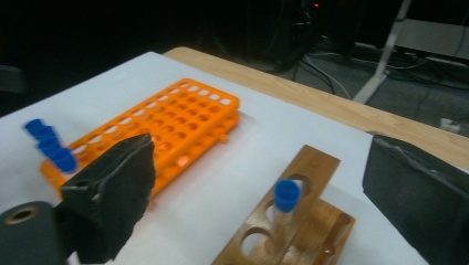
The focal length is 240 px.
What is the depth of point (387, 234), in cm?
24.3
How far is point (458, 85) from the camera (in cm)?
148.6
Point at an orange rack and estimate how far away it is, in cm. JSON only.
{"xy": [188, 116], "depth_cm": 33.0}
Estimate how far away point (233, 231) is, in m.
0.26
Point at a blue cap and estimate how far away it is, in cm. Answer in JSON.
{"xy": [287, 191], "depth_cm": 14.6}
